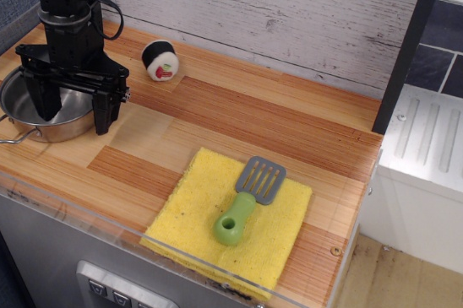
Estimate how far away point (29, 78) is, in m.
0.43
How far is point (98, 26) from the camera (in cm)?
42.9
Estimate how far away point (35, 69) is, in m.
0.44
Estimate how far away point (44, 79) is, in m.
0.44
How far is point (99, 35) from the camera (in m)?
0.43
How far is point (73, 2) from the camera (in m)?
0.38
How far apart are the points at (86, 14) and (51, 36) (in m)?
0.04
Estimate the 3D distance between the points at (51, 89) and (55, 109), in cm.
2.2
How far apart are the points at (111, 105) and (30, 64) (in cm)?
7.8
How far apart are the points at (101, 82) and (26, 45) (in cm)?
7.7
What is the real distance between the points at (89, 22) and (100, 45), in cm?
3.3
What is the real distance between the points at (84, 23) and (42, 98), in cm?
8.5
